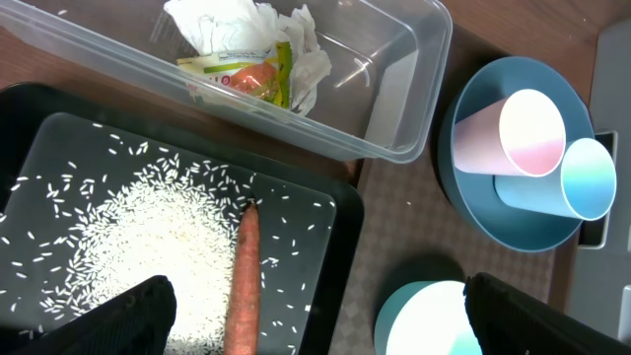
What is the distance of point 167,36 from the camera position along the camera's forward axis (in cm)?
26.9

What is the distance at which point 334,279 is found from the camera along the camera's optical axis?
11.14 inches

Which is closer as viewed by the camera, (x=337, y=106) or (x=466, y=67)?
(x=337, y=106)

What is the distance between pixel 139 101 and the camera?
26.2 centimetres

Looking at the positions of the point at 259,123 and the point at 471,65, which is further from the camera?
the point at 471,65

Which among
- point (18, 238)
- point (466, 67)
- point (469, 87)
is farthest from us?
point (466, 67)

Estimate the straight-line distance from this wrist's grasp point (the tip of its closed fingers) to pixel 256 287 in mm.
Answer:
183

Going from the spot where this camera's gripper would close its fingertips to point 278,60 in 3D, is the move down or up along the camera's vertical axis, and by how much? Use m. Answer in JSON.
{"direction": "up", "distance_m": 0.124}

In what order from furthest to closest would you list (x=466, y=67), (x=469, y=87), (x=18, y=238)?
1. (x=466, y=67)
2. (x=469, y=87)
3. (x=18, y=238)

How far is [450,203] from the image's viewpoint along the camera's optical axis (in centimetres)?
34.7

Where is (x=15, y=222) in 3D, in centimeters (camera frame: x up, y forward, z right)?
(-3.2, 23.0, -21.9)

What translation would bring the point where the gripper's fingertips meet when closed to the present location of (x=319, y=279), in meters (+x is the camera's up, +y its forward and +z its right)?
(-0.060, 0.201, 0.003)

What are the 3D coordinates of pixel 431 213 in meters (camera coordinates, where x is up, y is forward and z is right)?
(-0.037, 0.339, 0.120)

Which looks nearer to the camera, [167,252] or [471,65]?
[167,252]

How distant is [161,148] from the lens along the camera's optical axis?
262 mm

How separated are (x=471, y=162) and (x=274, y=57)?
21.0cm

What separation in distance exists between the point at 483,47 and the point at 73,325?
0.444 m

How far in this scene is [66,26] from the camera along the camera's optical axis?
0.554 ft

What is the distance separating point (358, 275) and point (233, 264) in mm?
119

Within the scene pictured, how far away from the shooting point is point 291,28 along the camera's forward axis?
270 mm

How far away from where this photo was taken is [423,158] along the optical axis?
34.0 cm

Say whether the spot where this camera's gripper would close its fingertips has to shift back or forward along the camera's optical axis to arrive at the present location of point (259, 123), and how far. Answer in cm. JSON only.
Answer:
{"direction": "forward", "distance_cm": 15.9}

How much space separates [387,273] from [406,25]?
0.231 metres

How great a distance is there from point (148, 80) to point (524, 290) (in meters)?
0.441

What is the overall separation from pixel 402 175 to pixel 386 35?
0.443ft

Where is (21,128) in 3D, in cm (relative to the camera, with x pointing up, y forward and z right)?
(3.5, 22.7, -21.2)

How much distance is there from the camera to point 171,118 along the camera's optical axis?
0.268m
